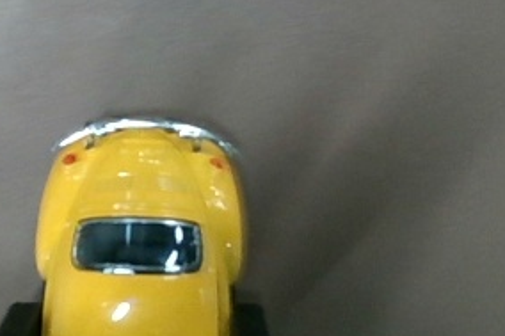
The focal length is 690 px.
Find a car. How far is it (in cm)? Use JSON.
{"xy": [139, 244], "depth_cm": 13.7}
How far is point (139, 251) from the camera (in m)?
0.136
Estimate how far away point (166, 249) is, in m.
0.137
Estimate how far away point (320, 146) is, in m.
0.166
